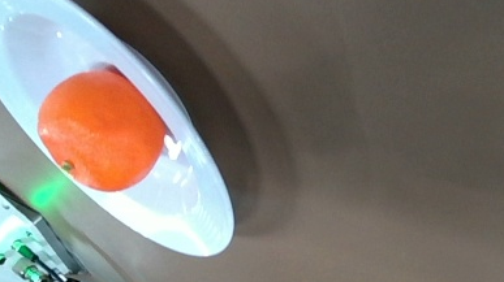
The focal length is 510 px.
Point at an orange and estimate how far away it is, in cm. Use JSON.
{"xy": [100, 129], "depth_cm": 27.7}
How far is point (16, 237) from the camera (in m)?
0.77
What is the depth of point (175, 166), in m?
0.34
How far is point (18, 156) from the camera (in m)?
0.61
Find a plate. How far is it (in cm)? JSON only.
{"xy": [31, 38], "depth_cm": 30.1}
